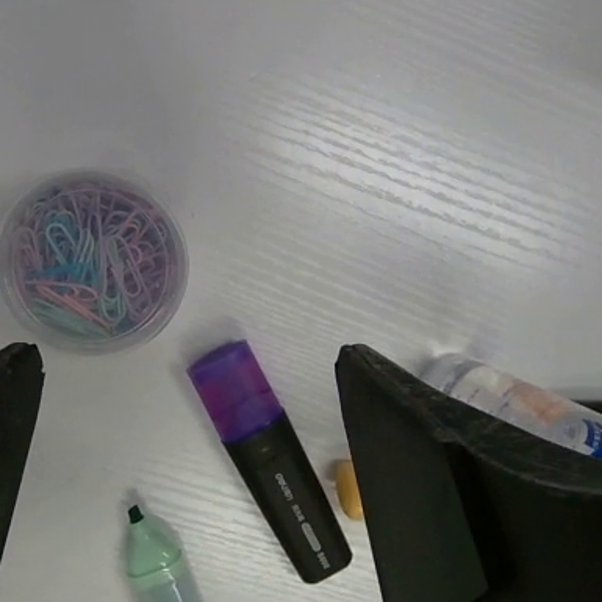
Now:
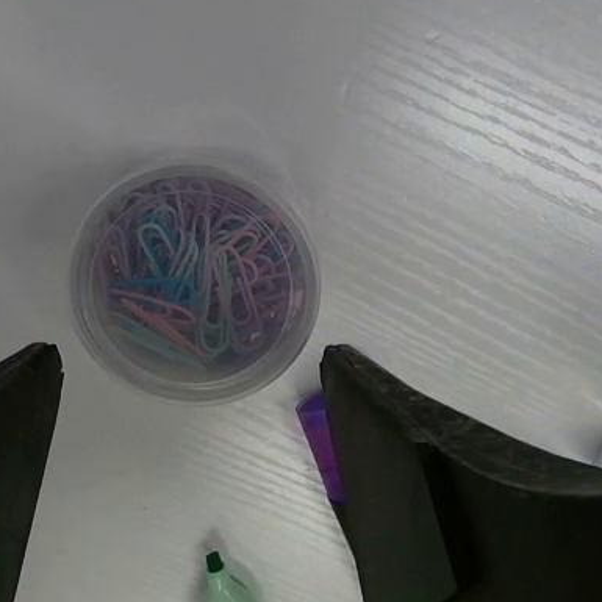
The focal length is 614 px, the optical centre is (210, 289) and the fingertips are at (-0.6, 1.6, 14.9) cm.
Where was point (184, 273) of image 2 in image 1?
[85, 260]
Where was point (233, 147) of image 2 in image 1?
[117, 162]
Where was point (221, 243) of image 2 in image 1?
[111, 234]
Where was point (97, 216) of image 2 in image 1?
[12, 221]
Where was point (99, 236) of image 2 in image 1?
[14, 238]
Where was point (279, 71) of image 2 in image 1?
[145, 105]
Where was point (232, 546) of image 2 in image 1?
[147, 499]
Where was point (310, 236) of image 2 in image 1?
[181, 228]
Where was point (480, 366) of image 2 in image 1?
[324, 321]
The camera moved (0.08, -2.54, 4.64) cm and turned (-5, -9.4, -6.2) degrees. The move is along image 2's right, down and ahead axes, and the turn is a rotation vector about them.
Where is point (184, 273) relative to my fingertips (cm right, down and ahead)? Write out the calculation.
Same point in image 1: (85, 260)
Lens distortion: small
Without the rotation = (85, 260) rotated by (5, 9.4, 6.2) degrees = (193, 199)
Disparity in y = 199 - 273 = -74 px
Pixels from centre = 199 - 289 = -90 px
Depth = (focal length · move down - pixels from centre · move ahead) / disparity = (614 · (-2.54) - (-90) · 4.64) / (-74) = (-1559.56 - (-417.6)) / (-74) = -1141.96 / (-74) = 15.4 cm
Right of the camera = (x - centre x) · depth / focal length = (184 - 210) · 15.4 / 614 = -0.7 cm
Down from the camera = (y - centre y) · depth / focal length = (273 - 289) · 15.4 / 614 = -0.4 cm
From the fingertips = (right, down, depth) - fingertips = (-0.7, -0.4, 15.4) - (-0.6, 1.6, 14.9) = (-0.1, -2.0, 0.5) cm
Between the fingers? no
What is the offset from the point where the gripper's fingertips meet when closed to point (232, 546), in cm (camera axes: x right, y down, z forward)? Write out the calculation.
Same point in image 1: (147, 499)
Lens distortion: small
Without the rotation = (147, 499) rotated by (5, 9.4, 6.2) degrees = (229, 437)
Disparity in y = 437 - 546 = -109 px
Pixels from centre = 437 - 289 = 148 px
Depth = (focal length · move down - pixels from centre · move ahead) / disparity = (614 · (-2.54) - 148 · 4.64) / (-109) = (-1559.56 - 686.72) / (-109) = -2246.28 / (-109) = 20.6 cm
Right of the camera = (x - centre x) · depth / focal length = (232 - 210) · 20.6 / 614 = 0.7 cm
Down from the camera = (y - centre y) · depth / focal length = (546 - 289) · 20.6 / 614 = 8.6 cm
From the fingertips = (right, down, depth) - fingertips = (0.7, 8.6, 20.6) - (-0.6, 1.6, 14.9) = (1.3, 7.0, 5.7) cm
Between the fingers? no
